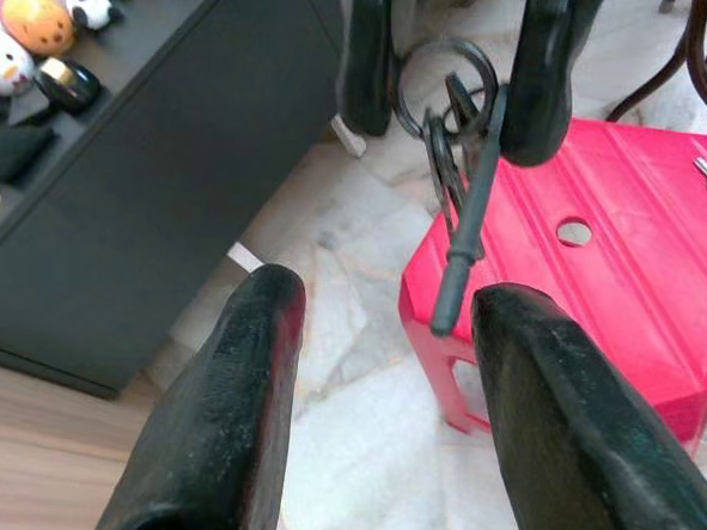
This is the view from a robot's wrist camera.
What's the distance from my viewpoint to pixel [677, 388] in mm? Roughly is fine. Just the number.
346

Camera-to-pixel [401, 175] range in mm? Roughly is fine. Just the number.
1173

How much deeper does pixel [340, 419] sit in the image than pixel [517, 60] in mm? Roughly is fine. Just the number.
830

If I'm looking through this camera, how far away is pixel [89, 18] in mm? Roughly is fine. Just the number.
848

